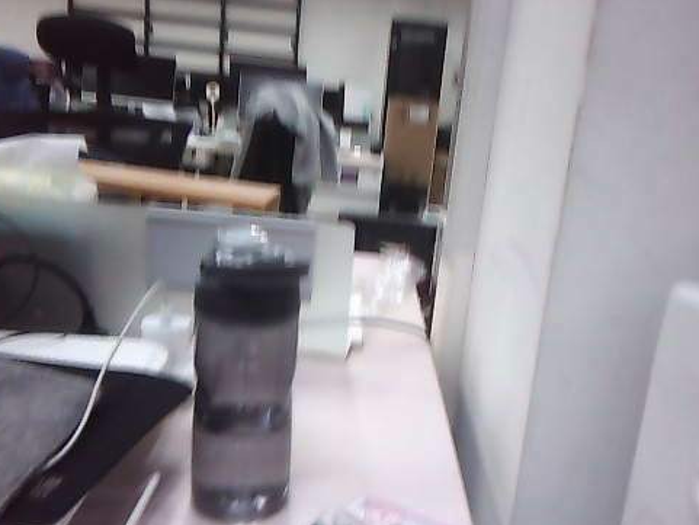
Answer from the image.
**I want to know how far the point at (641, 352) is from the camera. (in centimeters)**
44.3 cm

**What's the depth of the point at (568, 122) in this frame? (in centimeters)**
43.1 cm

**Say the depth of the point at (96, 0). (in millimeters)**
4703 mm

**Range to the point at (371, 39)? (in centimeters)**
459.7 cm

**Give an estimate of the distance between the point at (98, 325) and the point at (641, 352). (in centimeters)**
53.7 cm

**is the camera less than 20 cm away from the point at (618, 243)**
nope

